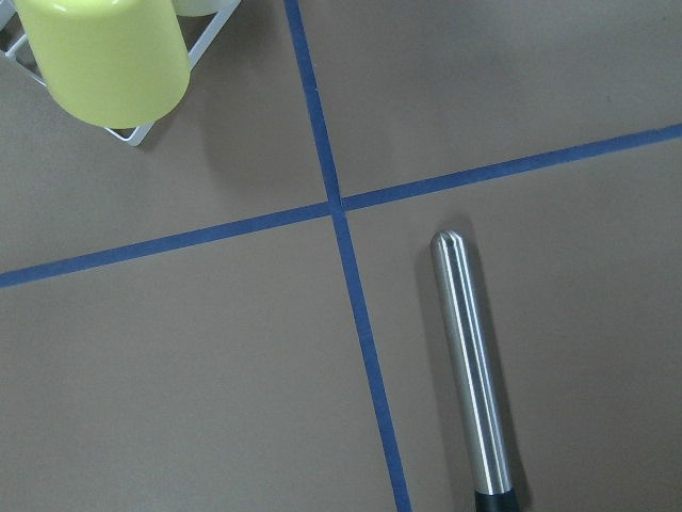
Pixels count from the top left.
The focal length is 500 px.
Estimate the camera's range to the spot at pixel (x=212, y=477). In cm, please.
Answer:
34.4cm.
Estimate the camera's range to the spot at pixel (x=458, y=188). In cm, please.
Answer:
34.9cm.
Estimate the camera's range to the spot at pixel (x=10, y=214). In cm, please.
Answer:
34.7cm.
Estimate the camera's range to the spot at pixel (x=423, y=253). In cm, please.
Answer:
34.8cm.
